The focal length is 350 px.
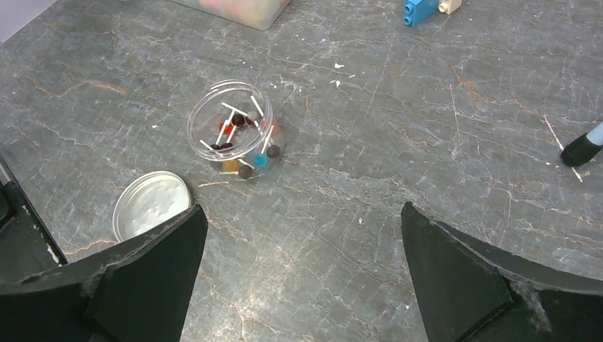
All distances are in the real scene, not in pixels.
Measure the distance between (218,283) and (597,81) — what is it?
398 millimetres

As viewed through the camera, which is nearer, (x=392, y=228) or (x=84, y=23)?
(x=392, y=228)

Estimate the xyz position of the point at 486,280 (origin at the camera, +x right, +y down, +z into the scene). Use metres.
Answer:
(0.043, 0.025, 0.078)

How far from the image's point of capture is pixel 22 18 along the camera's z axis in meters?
0.633

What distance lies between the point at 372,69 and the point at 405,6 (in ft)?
0.259

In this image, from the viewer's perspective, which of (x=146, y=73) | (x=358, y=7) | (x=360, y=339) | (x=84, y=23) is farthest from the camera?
(x=84, y=23)

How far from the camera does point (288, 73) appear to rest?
0.402 meters

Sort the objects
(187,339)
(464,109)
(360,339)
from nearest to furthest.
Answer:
1. (360,339)
2. (187,339)
3. (464,109)

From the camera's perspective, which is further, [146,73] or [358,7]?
[146,73]

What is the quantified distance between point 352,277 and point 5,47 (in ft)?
2.118

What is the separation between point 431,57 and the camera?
1.209 feet

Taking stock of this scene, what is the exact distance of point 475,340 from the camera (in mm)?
83

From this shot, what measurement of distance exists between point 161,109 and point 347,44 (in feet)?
0.774

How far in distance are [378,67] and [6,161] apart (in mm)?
475

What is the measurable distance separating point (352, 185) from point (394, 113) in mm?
88

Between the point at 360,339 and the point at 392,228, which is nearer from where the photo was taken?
the point at 360,339

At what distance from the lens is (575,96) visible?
315 millimetres

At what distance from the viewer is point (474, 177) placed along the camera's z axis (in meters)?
0.302

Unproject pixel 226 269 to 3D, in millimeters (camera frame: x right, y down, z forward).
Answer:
(-68, 90, 315)

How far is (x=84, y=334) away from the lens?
0.069 m

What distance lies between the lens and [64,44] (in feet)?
1.717

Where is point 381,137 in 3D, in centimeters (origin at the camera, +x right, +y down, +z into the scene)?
(7.9, -3.3, 34.0)

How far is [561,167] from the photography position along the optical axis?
29.0 centimetres
